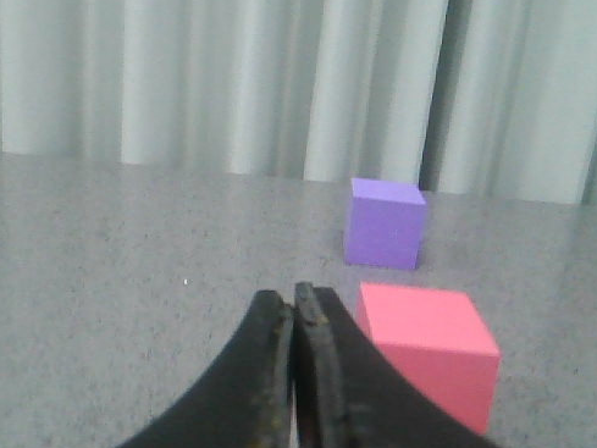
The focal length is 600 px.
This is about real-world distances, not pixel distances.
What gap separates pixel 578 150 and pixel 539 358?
43.5 centimetres

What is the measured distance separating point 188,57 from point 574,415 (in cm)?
57.2

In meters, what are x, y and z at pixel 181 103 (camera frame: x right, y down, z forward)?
(-0.147, -0.152, 0.744)

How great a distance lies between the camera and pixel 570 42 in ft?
2.36

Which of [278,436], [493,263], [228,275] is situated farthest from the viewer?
[493,263]

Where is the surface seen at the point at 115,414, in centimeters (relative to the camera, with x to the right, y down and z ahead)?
(-9.2, 9.6, 30.9)

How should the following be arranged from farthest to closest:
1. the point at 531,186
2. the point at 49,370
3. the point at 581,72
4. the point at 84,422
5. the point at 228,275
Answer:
1. the point at 531,186
2. the point at 581,72
3. the point at 228,275
4. the point at 49,370
5. the point at 84,422

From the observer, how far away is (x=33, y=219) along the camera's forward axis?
21.32 inches

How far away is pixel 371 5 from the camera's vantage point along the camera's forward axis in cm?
70.6

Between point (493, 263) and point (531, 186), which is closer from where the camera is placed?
point (493, 263)

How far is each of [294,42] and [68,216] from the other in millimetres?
347

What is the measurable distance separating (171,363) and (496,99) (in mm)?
568

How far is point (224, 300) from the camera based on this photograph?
0.43 m

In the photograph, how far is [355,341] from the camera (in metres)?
0.10

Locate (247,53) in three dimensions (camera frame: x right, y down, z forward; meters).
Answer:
(-0.061, -0.202, 0.698)

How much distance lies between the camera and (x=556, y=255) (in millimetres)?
586

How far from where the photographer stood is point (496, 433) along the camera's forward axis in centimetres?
32.7

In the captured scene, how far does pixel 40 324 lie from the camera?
0.38 m

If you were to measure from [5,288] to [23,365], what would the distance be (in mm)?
100

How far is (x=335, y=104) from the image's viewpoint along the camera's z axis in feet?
2.39

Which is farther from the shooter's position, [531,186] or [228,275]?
[531,186]

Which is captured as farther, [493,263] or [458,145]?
[458,145]

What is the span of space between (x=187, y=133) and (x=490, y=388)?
21.99 inches
